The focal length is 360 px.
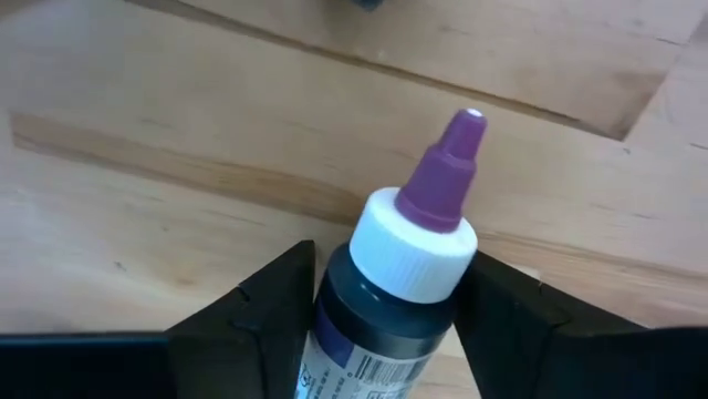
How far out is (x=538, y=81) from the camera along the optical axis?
82 millimetres

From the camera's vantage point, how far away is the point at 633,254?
0.105m

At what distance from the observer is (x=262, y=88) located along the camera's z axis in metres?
0.084

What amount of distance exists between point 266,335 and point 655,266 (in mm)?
116

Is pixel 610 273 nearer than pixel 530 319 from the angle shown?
No

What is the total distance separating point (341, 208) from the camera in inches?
3.92

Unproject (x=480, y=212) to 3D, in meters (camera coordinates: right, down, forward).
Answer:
(0.036, 0.004, 0.099)

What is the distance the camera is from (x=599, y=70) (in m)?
0.081

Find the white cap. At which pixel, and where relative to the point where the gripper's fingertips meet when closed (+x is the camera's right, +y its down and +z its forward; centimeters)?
[412,251], offset (0.2, -0.7, -3.4)

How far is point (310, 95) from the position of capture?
8.5cm

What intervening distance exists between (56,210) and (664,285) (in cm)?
18.3

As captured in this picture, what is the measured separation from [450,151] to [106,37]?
80mm

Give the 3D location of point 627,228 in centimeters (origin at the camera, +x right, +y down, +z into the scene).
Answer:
(7.9, 0.9, 10.1)

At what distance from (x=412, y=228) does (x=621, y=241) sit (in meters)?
0.070

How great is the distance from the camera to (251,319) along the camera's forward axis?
0.061 metres

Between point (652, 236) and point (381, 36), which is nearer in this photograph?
point (381, 36)

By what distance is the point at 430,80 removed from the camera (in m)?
0.083

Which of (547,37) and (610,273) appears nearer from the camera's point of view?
(547,37)
